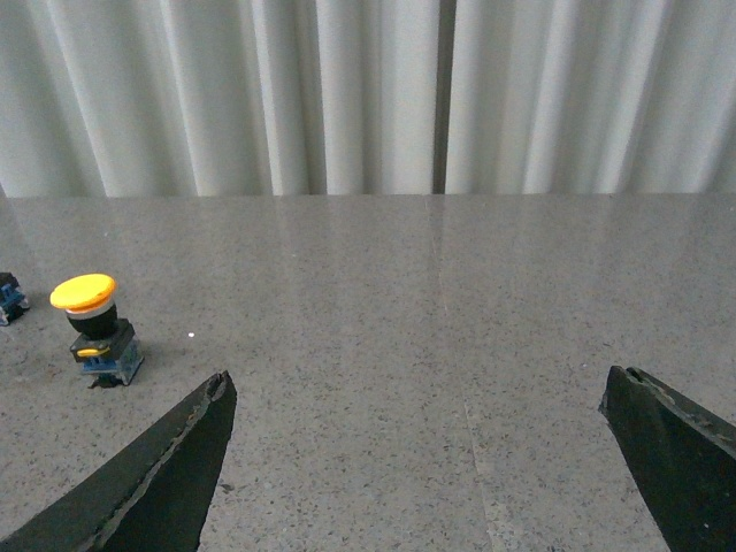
Input: What's the spacing between the jaw tips and the yellow cap at (81,293)?
Output: 28.1 cm
